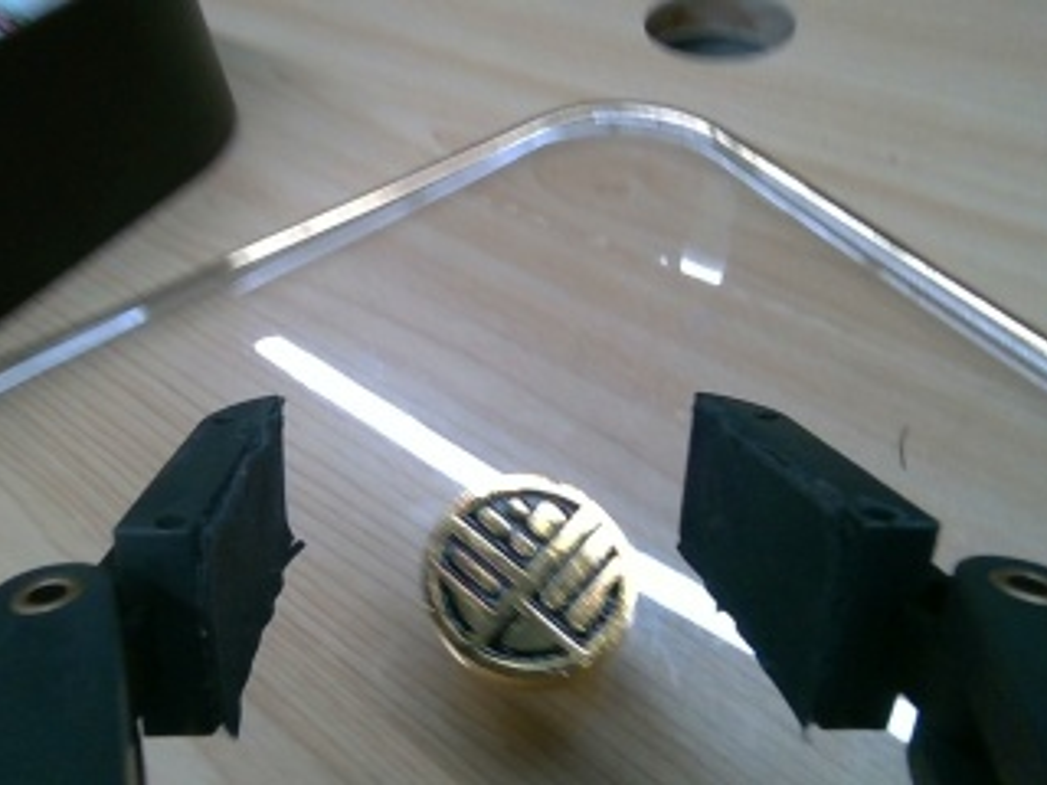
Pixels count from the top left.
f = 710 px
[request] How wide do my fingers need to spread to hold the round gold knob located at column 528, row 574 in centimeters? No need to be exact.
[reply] 3
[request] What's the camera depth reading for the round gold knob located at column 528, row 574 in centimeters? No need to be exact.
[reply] 11
